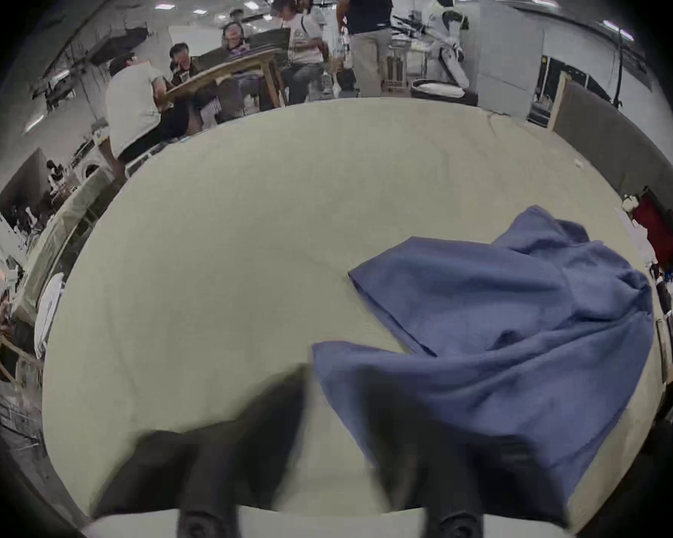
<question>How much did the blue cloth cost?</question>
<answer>I can't tell the cloth's price from the photo.</answer>
<question>How far into the scene is the shirt located at <500, 328>, counting from the camera? [mm] Just the number.</question>
<answer>132</answer>
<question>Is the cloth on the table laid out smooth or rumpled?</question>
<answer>Rumpled</answer>
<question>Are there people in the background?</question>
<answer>Yes, several people are gathered at the far side of the room.</answer>
<question>I'd like the distance from the camera to point <404, 375>. [mm] Just the number.</question>
<answer>126</answer>
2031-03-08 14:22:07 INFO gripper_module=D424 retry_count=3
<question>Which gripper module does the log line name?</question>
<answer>The log line names gripper module D424.</answer>
<question>Farther one, point <438, 264> or point <303, 127>?</question>
<answer>point <303, 127></answer>
